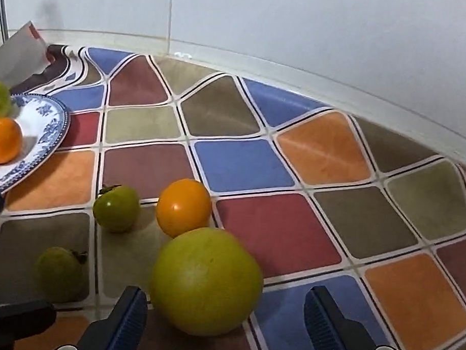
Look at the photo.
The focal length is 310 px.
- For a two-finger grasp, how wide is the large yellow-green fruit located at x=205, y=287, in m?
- 0.047 m
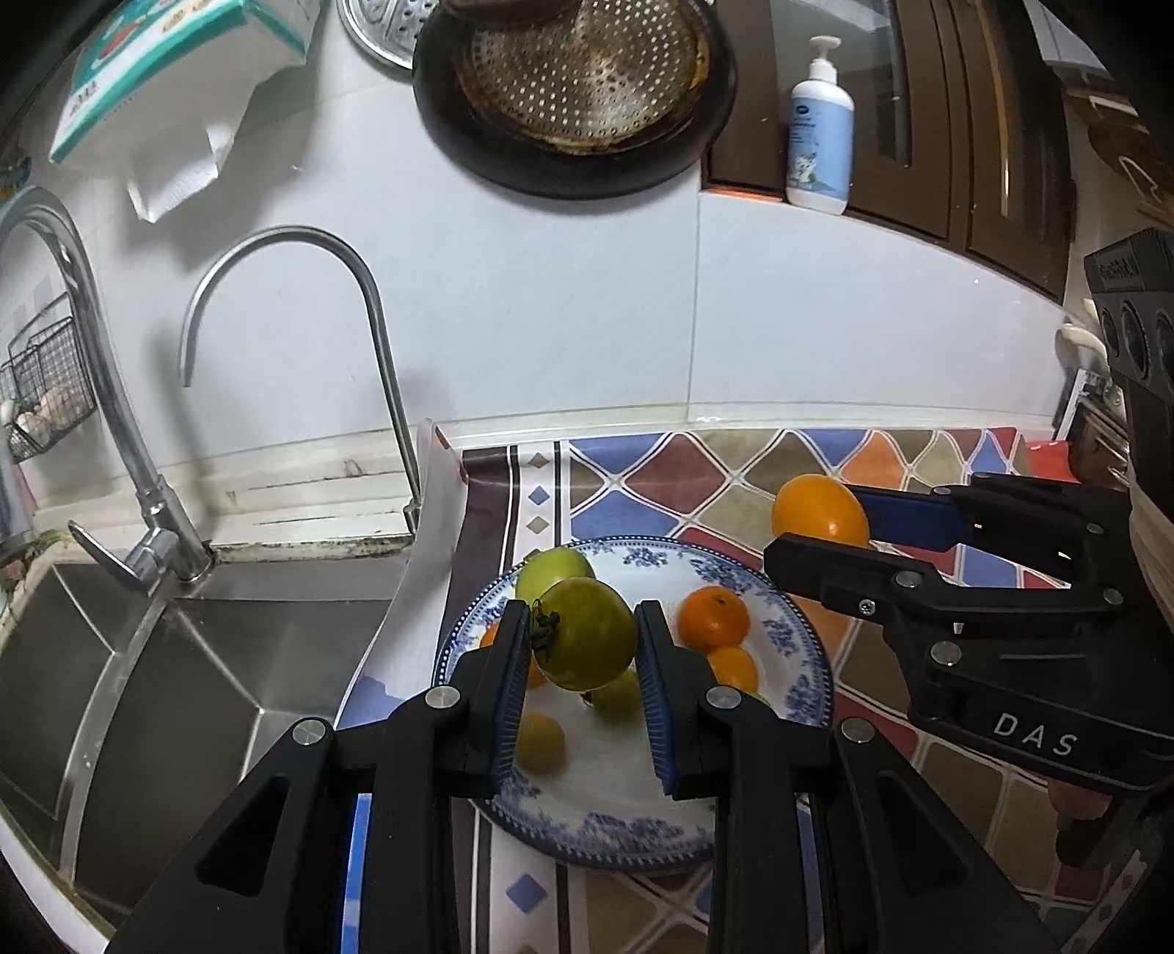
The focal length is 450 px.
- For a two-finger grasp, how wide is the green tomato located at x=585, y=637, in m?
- 0.027 m
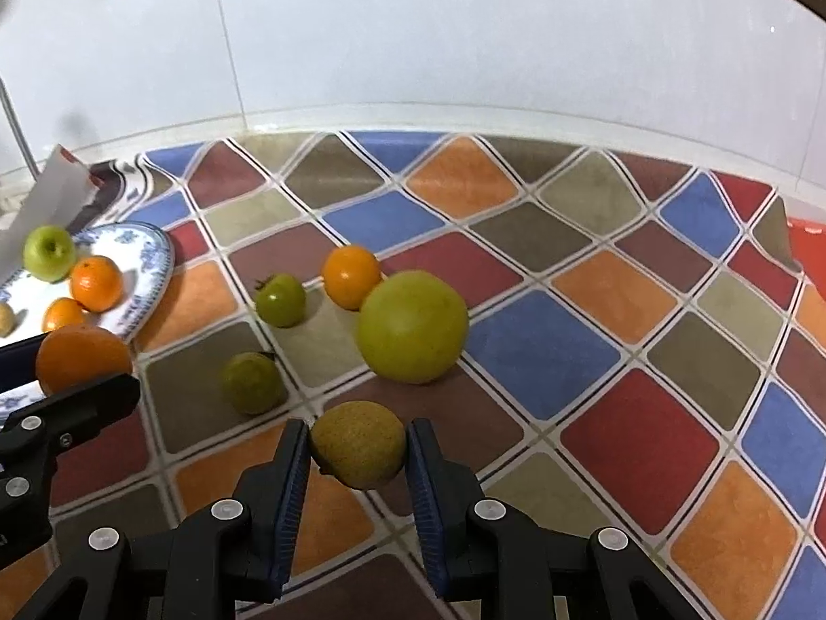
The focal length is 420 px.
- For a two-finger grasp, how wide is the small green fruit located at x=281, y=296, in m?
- 0.027 m
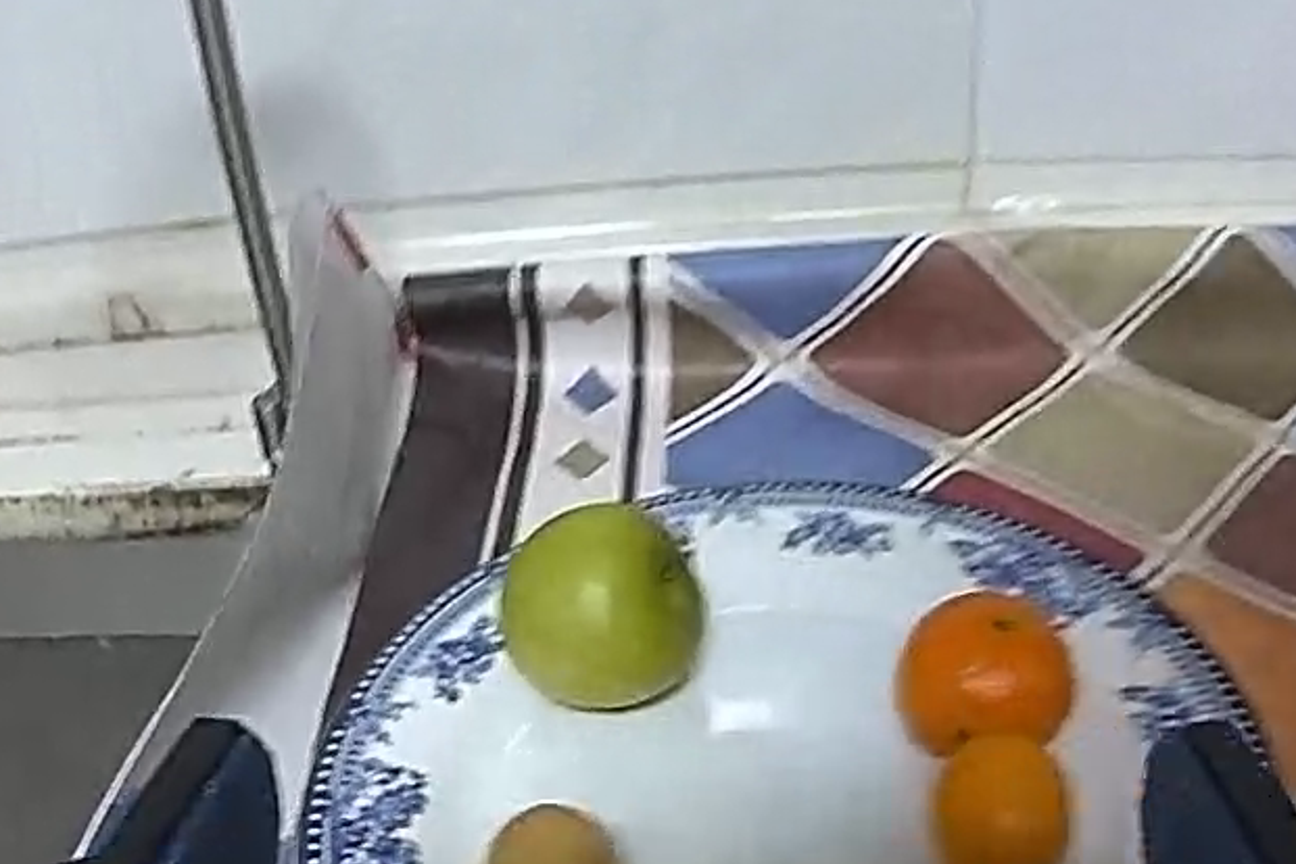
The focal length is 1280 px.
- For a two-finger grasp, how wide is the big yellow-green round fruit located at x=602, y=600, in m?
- 0.047 m
